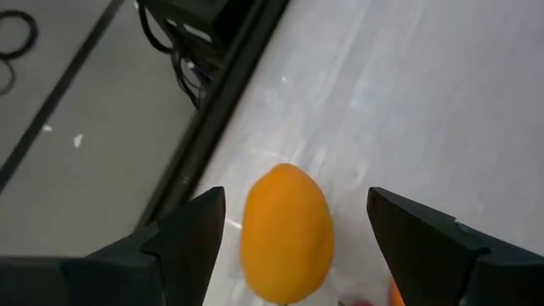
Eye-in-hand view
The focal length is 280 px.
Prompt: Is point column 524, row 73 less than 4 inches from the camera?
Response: no

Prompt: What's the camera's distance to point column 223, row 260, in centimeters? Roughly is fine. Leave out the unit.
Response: 18

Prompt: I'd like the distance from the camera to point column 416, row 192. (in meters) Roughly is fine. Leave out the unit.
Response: 0.18

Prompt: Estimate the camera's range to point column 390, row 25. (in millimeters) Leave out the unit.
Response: 218

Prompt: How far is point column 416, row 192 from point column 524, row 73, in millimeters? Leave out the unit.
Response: 119

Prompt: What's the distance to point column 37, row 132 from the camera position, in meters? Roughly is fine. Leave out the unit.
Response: 1.05

